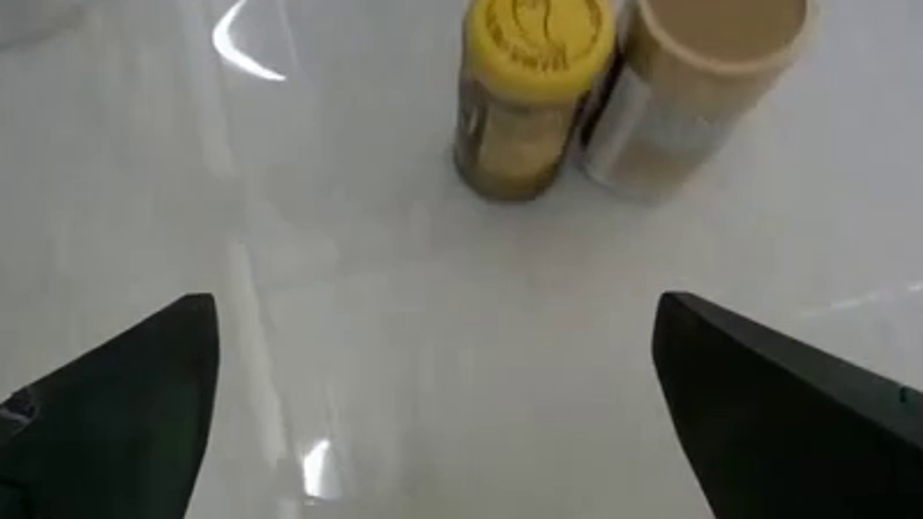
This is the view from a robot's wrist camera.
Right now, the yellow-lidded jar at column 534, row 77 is 14.7cm from the gripper tips.
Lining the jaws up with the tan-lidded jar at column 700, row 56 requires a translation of 8.8cm to the right and 1.8cm up.
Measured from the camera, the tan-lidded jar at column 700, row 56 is 23.2cm away.
